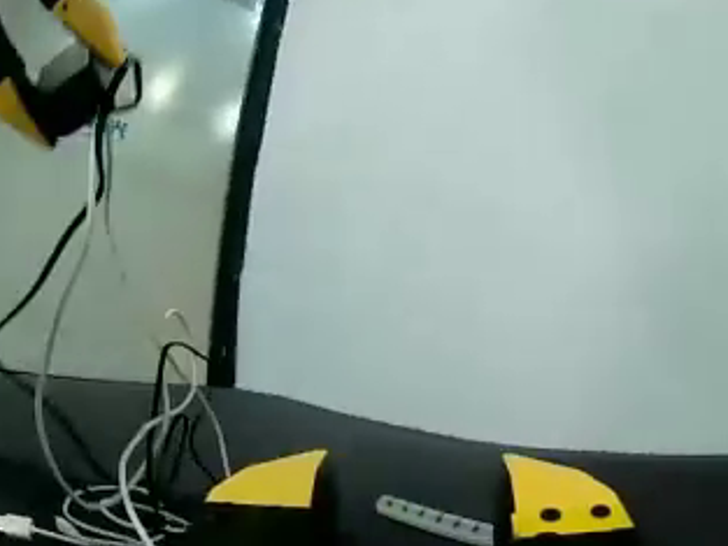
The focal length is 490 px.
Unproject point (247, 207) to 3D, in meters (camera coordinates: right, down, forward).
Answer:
(-0.280, -0.152, 1.149)

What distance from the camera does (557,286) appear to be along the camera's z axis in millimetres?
623

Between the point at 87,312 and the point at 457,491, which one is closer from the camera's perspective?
the point at 457,491

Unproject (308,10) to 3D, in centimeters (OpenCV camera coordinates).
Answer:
(-16.0, -67.4, 113.9)

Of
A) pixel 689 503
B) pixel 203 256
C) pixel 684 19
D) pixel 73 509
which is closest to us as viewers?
pixel 73 509

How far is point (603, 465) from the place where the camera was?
18.59 inches

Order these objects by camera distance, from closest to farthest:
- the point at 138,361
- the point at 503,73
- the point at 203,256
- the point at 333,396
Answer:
the point at 503,73, the point at 333,396, the point at 138,361, the point at 203,256

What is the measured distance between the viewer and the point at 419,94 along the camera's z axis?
834mm

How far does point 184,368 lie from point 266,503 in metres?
1.069

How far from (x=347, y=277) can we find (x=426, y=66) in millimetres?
414

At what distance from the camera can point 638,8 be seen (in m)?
0.558

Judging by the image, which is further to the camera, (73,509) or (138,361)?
(138,361)

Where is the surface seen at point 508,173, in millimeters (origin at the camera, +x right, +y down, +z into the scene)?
(212, -147, 693)

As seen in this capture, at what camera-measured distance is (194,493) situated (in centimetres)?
36.2

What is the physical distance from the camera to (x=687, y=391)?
18.95 inches

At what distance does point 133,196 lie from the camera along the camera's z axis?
0.985m

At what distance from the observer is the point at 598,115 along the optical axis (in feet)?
1.966

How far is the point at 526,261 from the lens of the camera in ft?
2.157

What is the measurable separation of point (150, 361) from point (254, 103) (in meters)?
0.676

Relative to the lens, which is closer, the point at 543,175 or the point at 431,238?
the point at 543,175

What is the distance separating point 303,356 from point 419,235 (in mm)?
347

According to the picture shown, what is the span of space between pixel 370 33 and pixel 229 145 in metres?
0.445

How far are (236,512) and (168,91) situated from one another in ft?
3.749
